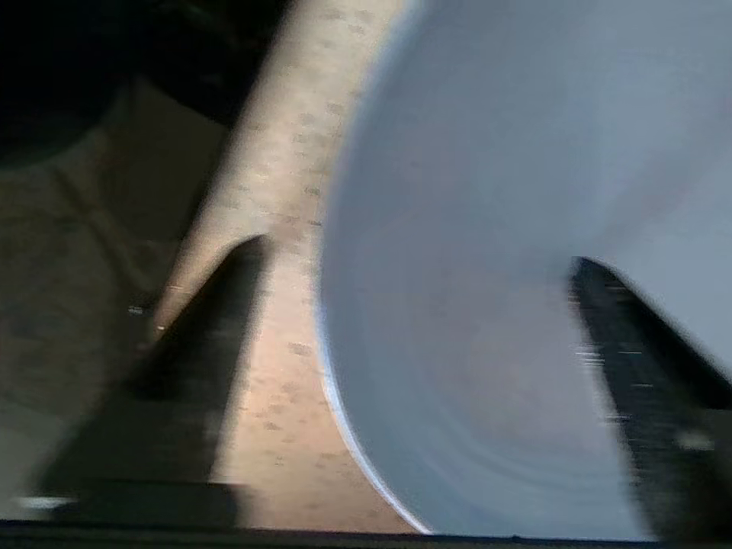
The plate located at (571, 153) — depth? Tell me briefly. The plate located at (571, 153) sits 5.2 inches from the camera.
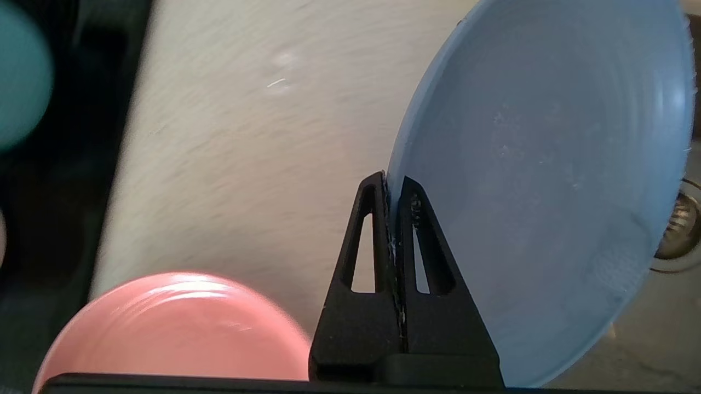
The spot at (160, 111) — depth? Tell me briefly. The spot at (160, 111) sits 10.1 inches from the camera.
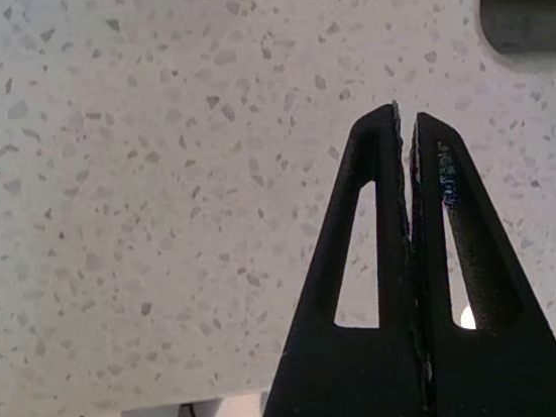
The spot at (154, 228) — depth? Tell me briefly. The spot at (154, 228) sits 7.6 inches from the camera.
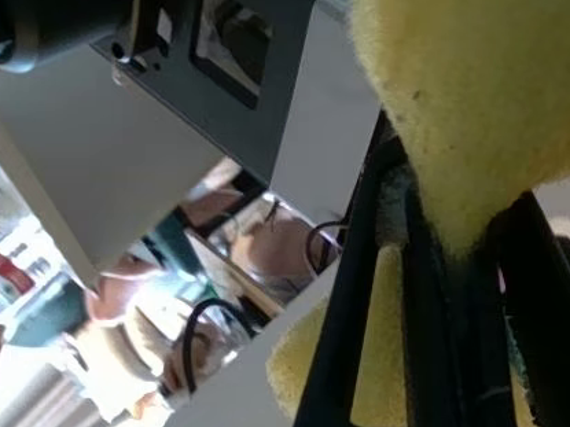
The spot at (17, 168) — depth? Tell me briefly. The spot at (17, 168) sits 59.6 inches from the camera.
